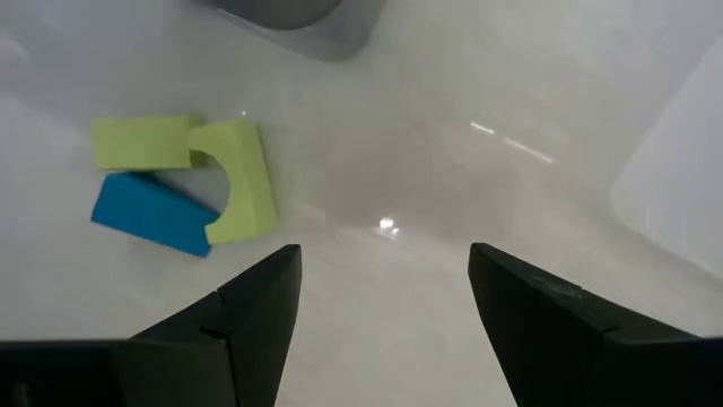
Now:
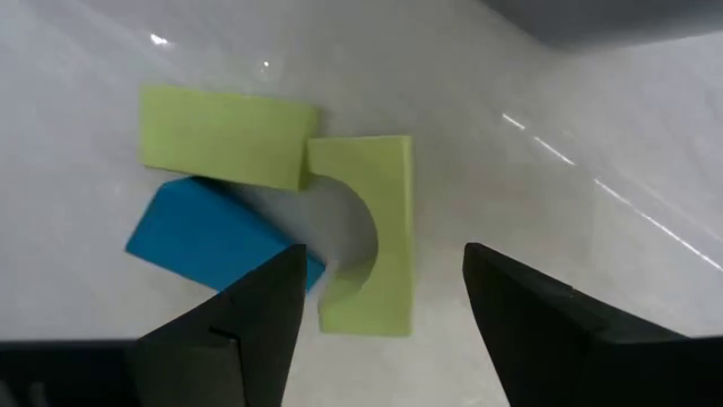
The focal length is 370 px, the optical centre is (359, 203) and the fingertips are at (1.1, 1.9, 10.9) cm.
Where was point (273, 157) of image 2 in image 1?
[172, 148]
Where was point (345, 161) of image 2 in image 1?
[202, 138]
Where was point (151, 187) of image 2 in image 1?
[101, 177]
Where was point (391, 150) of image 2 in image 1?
[227, 129]
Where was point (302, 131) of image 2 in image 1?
[186, 130]
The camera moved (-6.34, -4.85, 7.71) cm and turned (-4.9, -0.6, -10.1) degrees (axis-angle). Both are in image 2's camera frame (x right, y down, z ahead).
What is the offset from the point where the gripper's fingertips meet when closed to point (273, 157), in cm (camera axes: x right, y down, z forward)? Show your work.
Match in image 1: (172, 148)
Lens distortion: small
With the camera's turn undone = (172, 148) rotated by (4.9, 0.6, 10.1) degrees = (189, 83)
Disparity in x = 189 − 273 = -84 px
Pixels from centre = 189 − 359 = -170 px
Depth = (focal length × move right − pixels from centre × move ahead) ÷ disparity = (370 × (-6.34) − (-170) × 7.71) ÷ (-84) = (-2345.8 − (-1310.7)) ÷ (-84) = -1035.1 ÷ (-84) = 12.3 cm
Right of the camera = (x − centre x) × depth ÷ focal length = (273 − 359) × 12.3 ÷ 370 = -2.9 cm
Down from the camera = (y − centre y) × depth ÷ focal length = (157 − 203) × 12.3 ÷ 370 = -1.5 cm
Offset = (right, down, depth) − fingertips = (-2.9, -1.5, 12.3) − (1.1, 1.9, 10.9) = (-4.0, -3.4, 1.4) cm
Between the fingers? no
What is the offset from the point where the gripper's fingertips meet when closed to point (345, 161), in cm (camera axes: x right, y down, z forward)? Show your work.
Match in image 1: (202, 138)
Lens distortion: small
With the camera's turn undone = (202, 138) rotated by (4.9, 0.6, 10.1) degrees = (220, 78)
Disparity in x = 220 − 345 = -125 px
Pixels from centre = 220 − 359 = -139 px
Depth = (focal length × move right − pixels from centre × move ahead) ÷ disparity = (370 × (-6.34) − (-139) × 7.71) ÷ (-125) = (-2345.8 − (-1071.69)) ÷ (-125) = -1274.11 ÷ (-125) = 10.2 cm
Right of the camera = (x − centre x) × depth ÷ focal length = (345 − 359) × 10.2 ÷ 370 = -0.4 cm
Down from the camera = (y − centre y) × depth ÷ focal length = (161 − 203) × 10.2 ÷ 370 = -1.2 cm
Offset = (right, down, depth) − fingertips = (-0.4, -1.2, 10.2) − (1.1, 1.9, 10.9) = (-1.5, -3.1, -0.7) cm
Between the fingers? no
